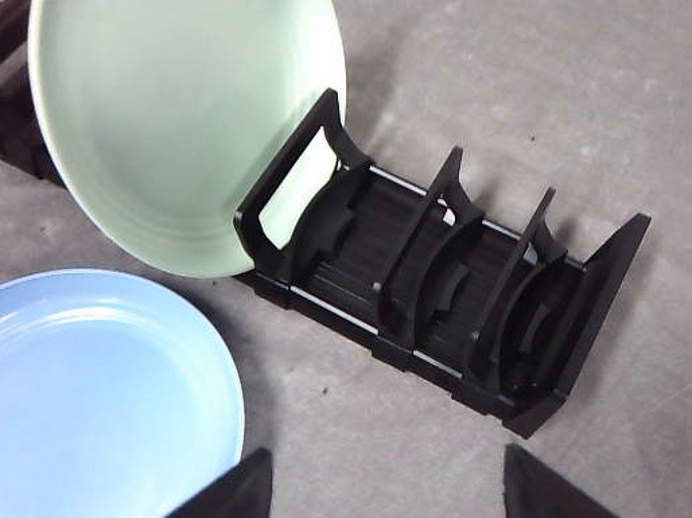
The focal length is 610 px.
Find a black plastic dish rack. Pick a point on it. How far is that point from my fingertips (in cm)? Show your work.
Where the fingertips would meet: pixel (389, 466), depth: about 12.3 cm
Black plastic dish rack: pixel (469, 285), depth: about 35.7 cm
Forward = object depth - fingertip depth = 35.7 - 12.3 = 23.4 cm
Right of the fingertips: about 4.9 cm
Down from the fingertips: about -5.0 cm
Total distance = sqrt(forward^2 + right^2 + down^2) = sqrt(23.4^2 + 4.9^2 + (-5.0)^2) = 24.4 cm
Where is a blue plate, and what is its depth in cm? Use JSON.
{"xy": [94, 411], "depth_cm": 33.8}
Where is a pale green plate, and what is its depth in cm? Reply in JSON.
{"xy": [168, 100], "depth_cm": 32.3}
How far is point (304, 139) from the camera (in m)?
0.318
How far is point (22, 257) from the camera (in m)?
0.386
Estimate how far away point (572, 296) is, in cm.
33.9
